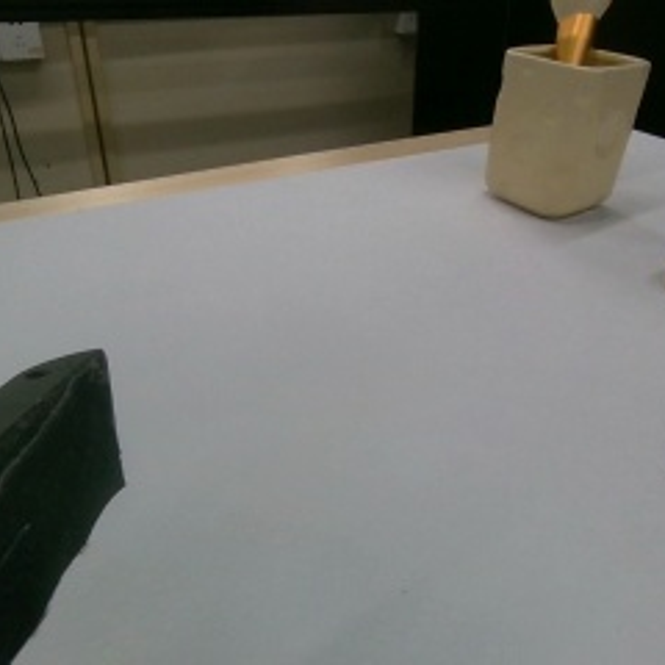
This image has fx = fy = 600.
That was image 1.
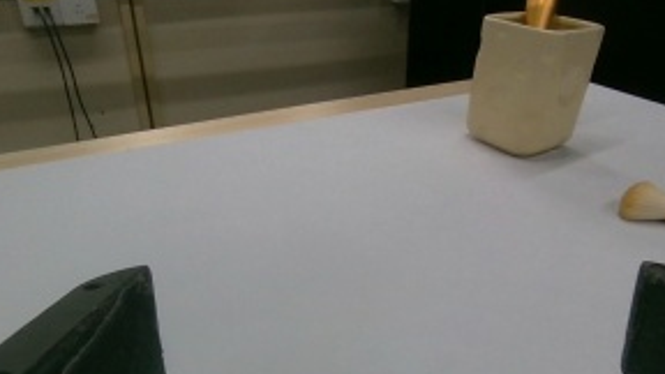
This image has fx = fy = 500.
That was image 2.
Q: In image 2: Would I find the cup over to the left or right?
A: Right
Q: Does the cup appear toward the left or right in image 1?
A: Right
